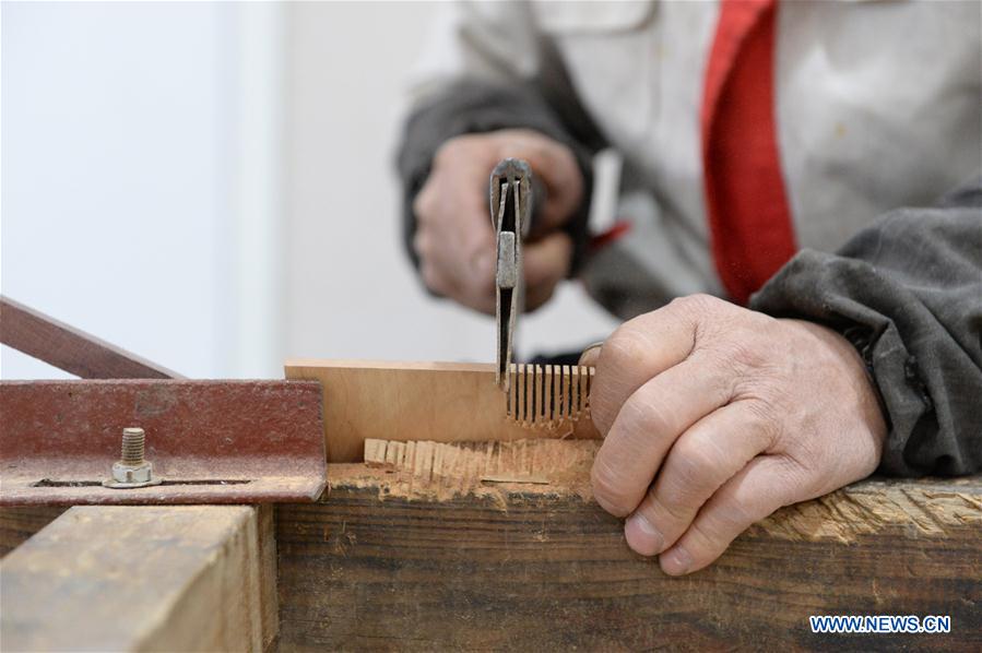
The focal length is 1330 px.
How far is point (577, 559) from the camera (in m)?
0.535
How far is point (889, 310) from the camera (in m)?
0.556
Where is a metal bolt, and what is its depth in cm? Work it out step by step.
Position in the image: (132, 463)
Edges: (129, 487), (135, 428)
Apparent size = √((135 - 129)² + (487 - 428)²) = 59 px
Real size ≈ 2.3 cm
Distance from the camera = focal length · real size / apparent size = 1330 · 2.3 / 59 = 51.8 cm
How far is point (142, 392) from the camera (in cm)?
53.3
